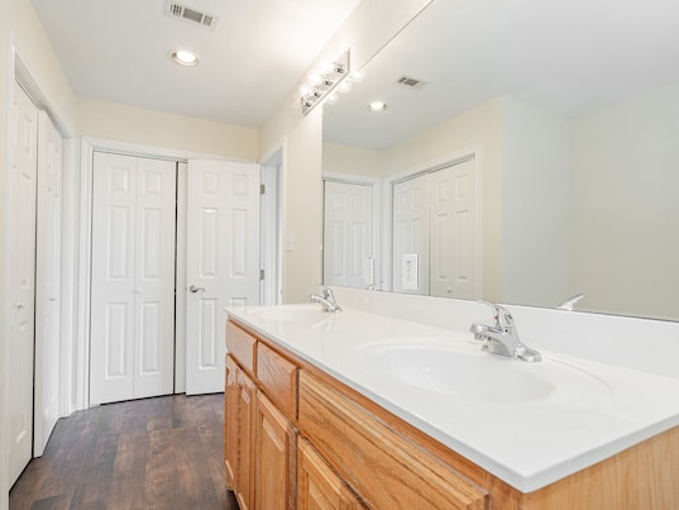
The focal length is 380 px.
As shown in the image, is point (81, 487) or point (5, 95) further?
point (81, 487)

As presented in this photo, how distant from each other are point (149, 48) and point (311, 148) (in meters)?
1.08

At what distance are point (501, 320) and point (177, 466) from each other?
1.87m

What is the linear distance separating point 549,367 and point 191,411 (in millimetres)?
2648

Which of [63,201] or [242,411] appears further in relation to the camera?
[63,201]

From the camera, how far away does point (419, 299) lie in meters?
1.47

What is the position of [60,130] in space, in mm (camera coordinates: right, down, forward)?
(-1888, -837, 2600)

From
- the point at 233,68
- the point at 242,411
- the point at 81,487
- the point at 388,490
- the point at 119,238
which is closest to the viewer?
the point at 388,490

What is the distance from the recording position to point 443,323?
1.33 m

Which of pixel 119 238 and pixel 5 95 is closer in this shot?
pixel 5 95

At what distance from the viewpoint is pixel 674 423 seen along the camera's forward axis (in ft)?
1.83

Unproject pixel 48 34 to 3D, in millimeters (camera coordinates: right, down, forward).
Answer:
(-1577, -1194, 2094)

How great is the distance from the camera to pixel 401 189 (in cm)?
159

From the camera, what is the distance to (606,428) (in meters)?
0.51

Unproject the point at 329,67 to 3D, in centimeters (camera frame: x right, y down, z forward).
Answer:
(-5, -104, 211)

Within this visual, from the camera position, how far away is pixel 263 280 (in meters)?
3.39

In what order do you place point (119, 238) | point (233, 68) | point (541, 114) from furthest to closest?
point (119, 238)
point (233, 68)
point (541, 114)

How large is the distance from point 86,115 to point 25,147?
3.65 ft

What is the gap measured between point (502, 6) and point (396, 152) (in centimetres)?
62

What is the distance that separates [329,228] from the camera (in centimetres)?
215

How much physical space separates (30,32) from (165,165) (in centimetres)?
137

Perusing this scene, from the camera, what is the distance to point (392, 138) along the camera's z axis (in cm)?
162

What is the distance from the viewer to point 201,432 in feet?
7.96
